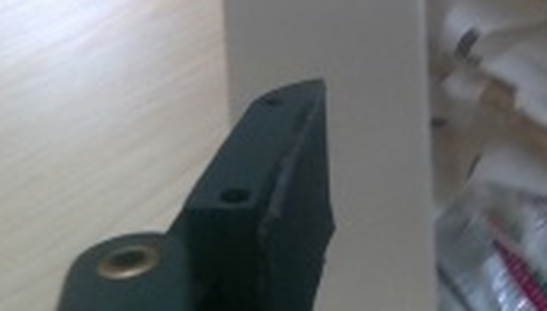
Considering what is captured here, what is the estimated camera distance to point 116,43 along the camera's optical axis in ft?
1.481

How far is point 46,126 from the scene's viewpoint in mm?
406

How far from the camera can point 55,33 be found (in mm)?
456

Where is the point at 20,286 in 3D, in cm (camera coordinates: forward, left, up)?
(34.2, 10.8, -5.7)

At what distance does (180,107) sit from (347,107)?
224 mm

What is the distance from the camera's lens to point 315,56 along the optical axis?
20.4cm

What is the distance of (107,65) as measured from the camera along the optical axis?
438mm

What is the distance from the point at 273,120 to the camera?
92mm

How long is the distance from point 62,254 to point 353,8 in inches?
8.82

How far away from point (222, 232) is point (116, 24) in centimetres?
40.9

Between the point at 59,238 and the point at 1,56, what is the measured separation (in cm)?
14.0

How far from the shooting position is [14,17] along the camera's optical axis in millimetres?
465

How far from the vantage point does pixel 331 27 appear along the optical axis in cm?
19.2

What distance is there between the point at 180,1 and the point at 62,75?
95 millimetres

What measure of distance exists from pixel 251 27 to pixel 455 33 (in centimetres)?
7.7

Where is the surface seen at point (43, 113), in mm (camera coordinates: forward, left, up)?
(412, 122, 24)

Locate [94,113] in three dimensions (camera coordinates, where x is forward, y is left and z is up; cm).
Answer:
(41.2, 9.6, 2.4)

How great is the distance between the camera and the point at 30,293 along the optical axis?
0.341m
